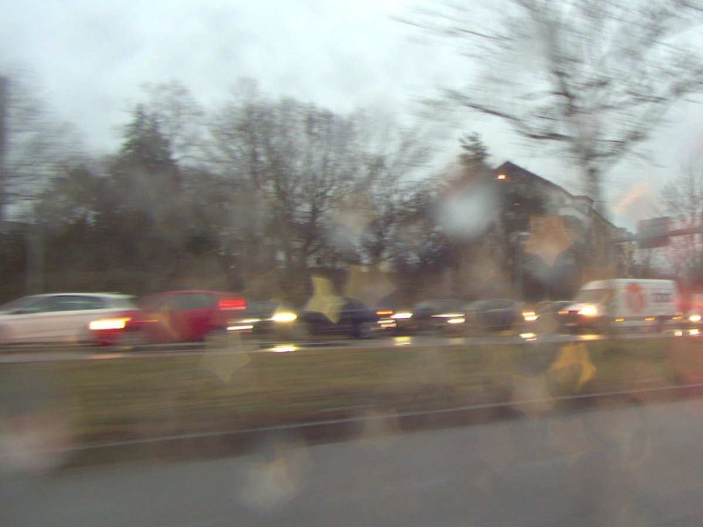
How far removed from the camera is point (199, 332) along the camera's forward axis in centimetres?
1651

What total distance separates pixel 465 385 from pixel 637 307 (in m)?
23.3

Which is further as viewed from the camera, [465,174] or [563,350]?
[465,174]

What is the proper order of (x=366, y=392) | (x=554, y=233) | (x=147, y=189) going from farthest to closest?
(x=554, y=233) > (x=147, y=189) > (x=366, y=392)

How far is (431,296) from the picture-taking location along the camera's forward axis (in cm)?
4094

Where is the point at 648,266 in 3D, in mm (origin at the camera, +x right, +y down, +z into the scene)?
(29930, 247, 55168)

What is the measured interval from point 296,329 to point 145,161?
1940cm

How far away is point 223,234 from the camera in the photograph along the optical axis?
3870 cm

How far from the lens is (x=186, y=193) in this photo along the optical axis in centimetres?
3521

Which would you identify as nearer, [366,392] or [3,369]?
[366,392]

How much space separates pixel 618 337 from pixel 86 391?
1373 centimetres

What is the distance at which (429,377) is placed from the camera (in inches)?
352

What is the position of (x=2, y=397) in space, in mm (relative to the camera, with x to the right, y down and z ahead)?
(-4585, 1730, 8294)

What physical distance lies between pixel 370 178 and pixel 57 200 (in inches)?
690

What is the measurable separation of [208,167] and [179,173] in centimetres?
294

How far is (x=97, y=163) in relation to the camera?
1245 inches

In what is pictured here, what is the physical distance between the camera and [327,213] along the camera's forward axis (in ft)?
123

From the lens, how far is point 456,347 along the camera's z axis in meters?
13.0

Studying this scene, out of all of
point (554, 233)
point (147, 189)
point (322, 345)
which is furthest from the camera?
point (554, 233)

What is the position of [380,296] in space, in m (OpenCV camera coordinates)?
(1.97, 2.10, 37.99)

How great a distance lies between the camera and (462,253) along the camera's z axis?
47821 millimetres

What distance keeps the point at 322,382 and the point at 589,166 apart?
931 centimetres
